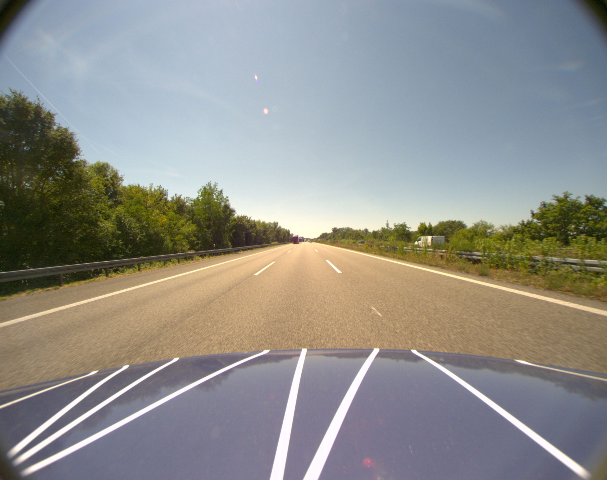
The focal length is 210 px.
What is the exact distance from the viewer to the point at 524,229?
1301 inches

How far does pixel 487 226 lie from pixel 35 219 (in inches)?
2173

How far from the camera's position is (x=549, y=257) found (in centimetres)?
732

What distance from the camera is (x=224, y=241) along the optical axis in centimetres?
3725

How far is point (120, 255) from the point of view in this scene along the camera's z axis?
16.4m

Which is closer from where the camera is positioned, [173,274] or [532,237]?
[173,274]

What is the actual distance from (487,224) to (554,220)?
40.0 ft

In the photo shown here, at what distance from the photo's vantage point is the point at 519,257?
7928 mm

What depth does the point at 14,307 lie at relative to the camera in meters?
6.09

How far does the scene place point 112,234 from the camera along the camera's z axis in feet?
48.2

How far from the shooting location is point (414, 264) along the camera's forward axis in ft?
41.3

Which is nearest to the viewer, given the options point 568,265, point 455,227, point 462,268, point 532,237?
point 568,265

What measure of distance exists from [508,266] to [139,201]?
82.8 ft

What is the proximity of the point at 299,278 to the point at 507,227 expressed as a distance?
1625 inches

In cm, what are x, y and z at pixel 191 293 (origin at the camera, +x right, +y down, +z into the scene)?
(-379, 169, 714)

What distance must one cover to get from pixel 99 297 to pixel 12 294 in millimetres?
5381

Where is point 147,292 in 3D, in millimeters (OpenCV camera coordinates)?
(-5417, 1735, 7350)

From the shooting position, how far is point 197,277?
406 inches

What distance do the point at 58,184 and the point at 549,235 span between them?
167 ft

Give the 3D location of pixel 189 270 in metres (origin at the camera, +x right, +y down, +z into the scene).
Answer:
(-7.08, 1.71, 13.05)

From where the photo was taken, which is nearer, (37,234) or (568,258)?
(568,258)

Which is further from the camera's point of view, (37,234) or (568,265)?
(37,234)

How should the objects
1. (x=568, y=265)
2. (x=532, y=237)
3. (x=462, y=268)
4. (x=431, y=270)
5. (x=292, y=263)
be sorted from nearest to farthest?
(x=568, y=265) < (x=462, y=268) < (x=431, y=270) < (x=292, y=263) < (x=532, y=237)
